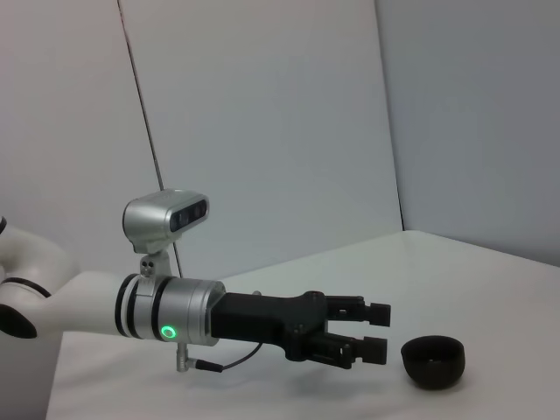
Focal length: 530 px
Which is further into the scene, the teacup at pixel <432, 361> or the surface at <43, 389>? The surface at <43, 389> lies farther out.
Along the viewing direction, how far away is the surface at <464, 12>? 701 mm.
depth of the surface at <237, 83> About 803 mm.
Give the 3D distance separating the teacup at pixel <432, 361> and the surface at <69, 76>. Roughly 588 mm.
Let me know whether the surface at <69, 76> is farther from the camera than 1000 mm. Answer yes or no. no
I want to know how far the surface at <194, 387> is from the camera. Around 506 mm.
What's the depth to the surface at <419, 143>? The depth is 853 mm.
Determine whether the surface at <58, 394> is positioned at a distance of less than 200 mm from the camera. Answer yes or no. no
